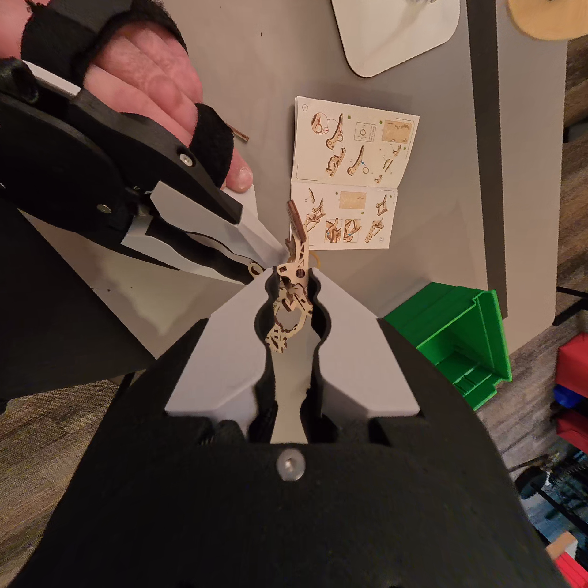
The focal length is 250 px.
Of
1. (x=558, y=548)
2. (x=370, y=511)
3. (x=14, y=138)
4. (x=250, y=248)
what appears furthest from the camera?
(x=558, y=548)

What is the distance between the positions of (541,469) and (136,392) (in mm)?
3983

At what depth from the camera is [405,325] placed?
0.39 m

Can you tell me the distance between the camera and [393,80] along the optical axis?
31.5 cm

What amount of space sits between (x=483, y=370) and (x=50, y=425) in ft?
4.79

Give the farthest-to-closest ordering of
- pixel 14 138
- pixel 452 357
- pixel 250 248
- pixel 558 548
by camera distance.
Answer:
pixel 558 548, pixel 452 357, pixel 250 248, pixel 14 138

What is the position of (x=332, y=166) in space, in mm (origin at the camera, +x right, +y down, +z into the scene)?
(50, -163, 316)

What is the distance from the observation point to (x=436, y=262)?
431mm

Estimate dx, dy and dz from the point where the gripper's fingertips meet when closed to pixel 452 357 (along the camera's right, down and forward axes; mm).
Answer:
(327, 146, 357)

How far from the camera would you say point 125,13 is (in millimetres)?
103

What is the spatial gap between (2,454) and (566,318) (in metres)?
3.25

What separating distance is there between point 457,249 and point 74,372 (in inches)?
24.82

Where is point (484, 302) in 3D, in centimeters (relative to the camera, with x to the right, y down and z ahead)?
(28.7, 1.2, 37.3)

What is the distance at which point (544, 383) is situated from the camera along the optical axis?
82.41 inches

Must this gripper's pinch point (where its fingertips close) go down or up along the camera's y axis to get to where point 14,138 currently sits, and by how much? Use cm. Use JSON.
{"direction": "up", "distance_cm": 4.2}

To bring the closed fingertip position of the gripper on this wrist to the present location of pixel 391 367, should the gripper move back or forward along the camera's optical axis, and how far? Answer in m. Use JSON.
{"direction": "back", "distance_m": 0.078}

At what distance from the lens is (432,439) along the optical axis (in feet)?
0.19

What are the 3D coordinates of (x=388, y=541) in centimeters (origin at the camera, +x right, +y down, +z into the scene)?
(1.5, 4.0, 4.0)

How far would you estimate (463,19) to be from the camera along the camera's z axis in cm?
31.7

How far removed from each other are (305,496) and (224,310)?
68 mm

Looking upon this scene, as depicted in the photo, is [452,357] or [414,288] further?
[452,357]

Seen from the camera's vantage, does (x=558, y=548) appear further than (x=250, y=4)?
Yes

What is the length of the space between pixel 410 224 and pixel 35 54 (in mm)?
410

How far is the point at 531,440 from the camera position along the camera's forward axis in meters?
2.37

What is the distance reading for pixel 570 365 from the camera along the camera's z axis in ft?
6.35

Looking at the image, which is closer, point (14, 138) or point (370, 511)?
point (370, 511)

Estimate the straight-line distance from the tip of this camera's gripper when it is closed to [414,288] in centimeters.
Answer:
35.2
